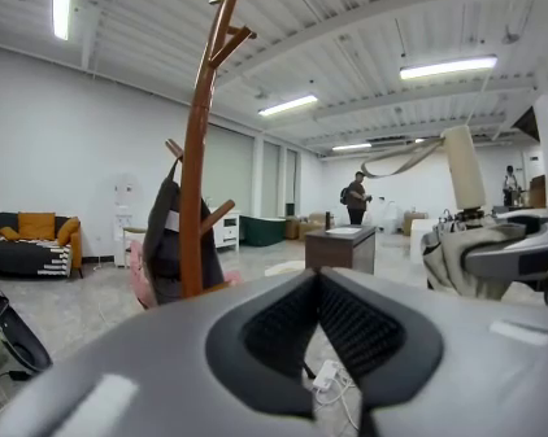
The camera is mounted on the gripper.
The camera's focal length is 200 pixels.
<question>If you measured from the camera, would point (343, 217) or point (143, 215) be closer?</question>
<answer>point (143, 215)</answer>
<question>Depth to point (235, 65), please. (Unit: m)</question>
<answer>2.19</answer>
<question>So how far is point (464, 231) from point (343, 217)? (Unit: m)</question>
<answer>5.49</answer>
<question>Is point (425, 188) at less than 7.7 m from the camera?</question>
<answer>yes</answer>
<question>Out of point (311, 152) and point (464, 231), which is closer in?</question>
<answer>point (464, 231)</answer>
